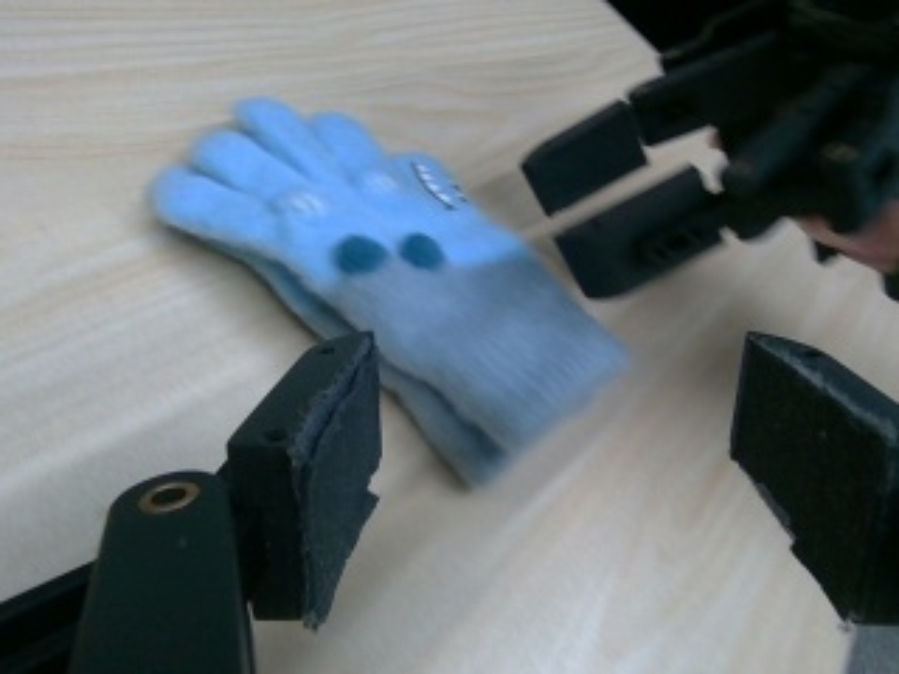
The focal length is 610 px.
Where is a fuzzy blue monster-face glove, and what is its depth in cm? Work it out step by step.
Pixel: (349, 220)
Edges: (230, 130), (564, 417)
Size in the image = √((564 - 230)² + (417 - 130)²) = 440 px
Real size ≈ 12.6 cm
Distance = focal length × real size / size in the image = 610 × 12.6 / 440 = 17.5 cm
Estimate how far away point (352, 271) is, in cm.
15.4
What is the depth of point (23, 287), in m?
0.137
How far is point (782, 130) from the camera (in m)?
0.143
